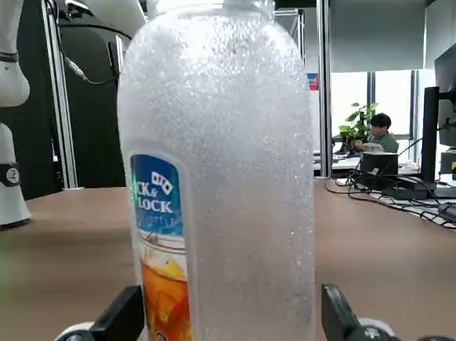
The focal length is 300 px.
* **sensor-to-bottle distance:** 11 centimetres
* **shift to point the gripper at the bottle:** 0 centimetres to the left; 6 centimetres up
